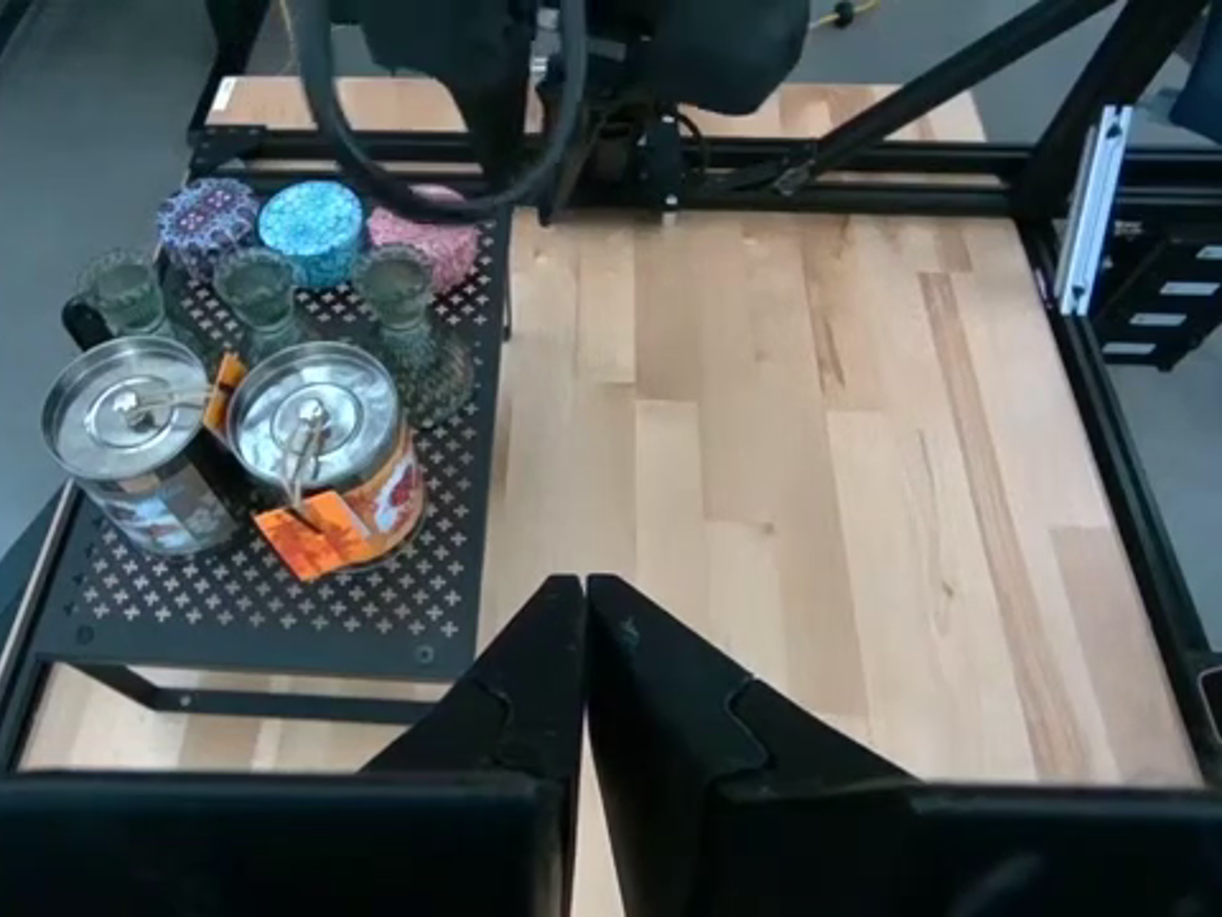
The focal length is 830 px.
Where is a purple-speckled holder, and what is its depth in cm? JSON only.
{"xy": [207, 215], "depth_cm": 49.2}
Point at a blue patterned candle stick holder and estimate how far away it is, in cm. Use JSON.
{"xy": [309, 227], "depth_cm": 48.8}
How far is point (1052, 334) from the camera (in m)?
0.649
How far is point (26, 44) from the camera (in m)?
2.326
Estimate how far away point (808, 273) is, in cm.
68.7
